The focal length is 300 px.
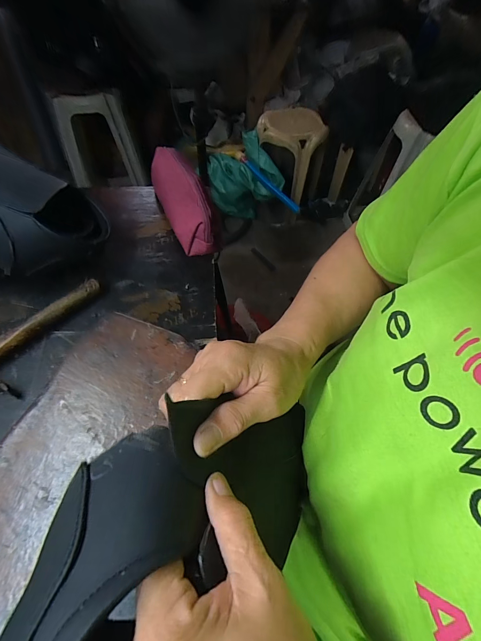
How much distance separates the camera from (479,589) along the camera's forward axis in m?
0.139

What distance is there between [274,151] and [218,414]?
144.5 centimetres

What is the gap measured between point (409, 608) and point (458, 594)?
0.039 m

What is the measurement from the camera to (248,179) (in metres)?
1.426

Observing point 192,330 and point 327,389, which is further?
point 192,330

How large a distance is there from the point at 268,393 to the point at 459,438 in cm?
11.0

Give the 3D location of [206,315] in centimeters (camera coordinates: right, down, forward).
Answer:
(-4.5, -0.7, 39.2)

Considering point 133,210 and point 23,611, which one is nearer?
point 23,611

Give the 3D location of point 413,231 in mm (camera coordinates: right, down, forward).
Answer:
(136, -70, 235)

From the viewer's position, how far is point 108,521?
0.472 ft

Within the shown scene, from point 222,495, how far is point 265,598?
0.050 m

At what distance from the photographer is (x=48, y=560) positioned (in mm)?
140

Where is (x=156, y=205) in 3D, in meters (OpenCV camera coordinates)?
(-0.144, -0.198, 0.516)

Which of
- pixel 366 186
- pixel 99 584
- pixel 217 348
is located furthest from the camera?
pixel 366 186

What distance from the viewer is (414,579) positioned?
16.5 centimetres

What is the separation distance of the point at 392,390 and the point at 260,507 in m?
0.136

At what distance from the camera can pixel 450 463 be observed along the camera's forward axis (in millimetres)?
168

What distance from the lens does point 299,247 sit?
150.8cm

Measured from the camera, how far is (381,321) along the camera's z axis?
8.39 inches

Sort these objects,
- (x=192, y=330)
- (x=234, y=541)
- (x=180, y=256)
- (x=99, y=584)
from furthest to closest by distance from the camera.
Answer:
(x=180, y=256), (x=192, y=330), (x=234, y=541), (x=99, y=584)

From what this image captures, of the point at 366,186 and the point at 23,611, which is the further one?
the point at 366,186

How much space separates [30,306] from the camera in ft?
1.295

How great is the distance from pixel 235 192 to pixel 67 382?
1358 millimetres
